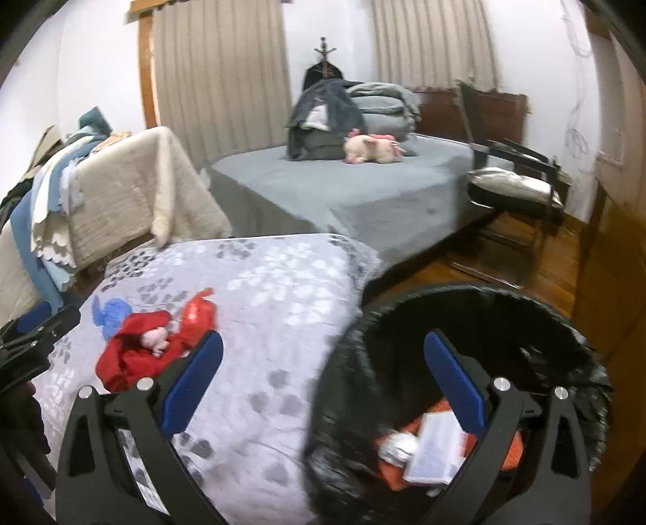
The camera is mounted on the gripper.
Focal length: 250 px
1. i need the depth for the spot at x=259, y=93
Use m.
About 2.117 m
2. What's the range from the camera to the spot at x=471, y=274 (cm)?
About 107.1 cm
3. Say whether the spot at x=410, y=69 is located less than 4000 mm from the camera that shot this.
Yes
